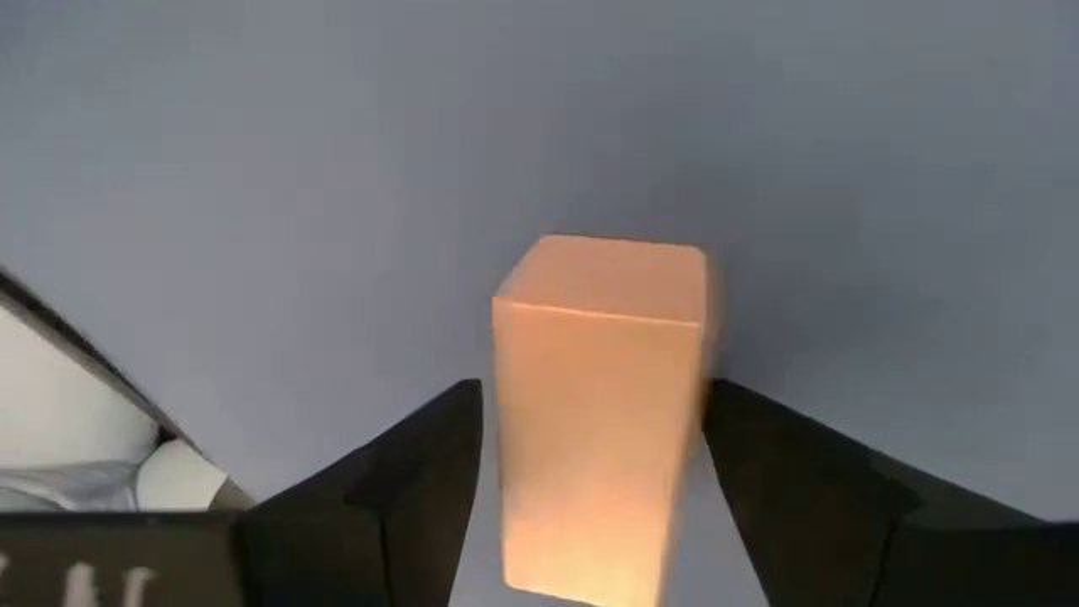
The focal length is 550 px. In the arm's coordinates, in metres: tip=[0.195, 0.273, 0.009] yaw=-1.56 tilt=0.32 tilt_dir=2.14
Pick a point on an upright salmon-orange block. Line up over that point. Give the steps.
Upright salmon-orange block: pixel (602, 413)
Where the gripper would land: (593, 398)
Offset right in the image ≈ 0.005 m
Offset up in the image ≈ 0.012 m (as if seen from straight overhead; perspective puts the point's pixel below the landing spot)
Image right, in the arm's axes = (cos(yaw), sin(yaw)) = (cos(-1.56), sin(-1.56)) = (0.011, -1.000)
Image up, in the arm's axes = (-sin(yaw), cos(yaw)) = (1.000, 0.011)
Move = offset right × image right + offset up × image up = 0.005 × (0.011, -1.000) + 0.012 × (1.000, 0.011) = (0.012, -0.005) m
Goal = tip + move = (0.195, 0.273) + (0.012, -0.005) = (0.207, 0.268) m
Length of the move = √(0.012² + (-0.005)²) = 0.013 m
Lined up before moving (within 0.02 m)? 0.013 < 0.02, so yes
